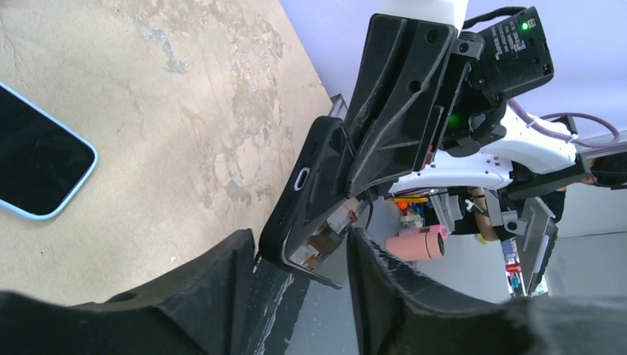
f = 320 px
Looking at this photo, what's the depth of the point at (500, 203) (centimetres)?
84.1 cm.
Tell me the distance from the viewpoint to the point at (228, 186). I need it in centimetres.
41.8 cm.
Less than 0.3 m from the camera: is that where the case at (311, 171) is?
Yes.
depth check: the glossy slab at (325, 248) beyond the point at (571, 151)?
No.
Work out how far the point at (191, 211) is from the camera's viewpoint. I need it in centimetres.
36.1 cm.
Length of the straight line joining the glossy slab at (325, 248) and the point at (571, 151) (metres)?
0.443 m.
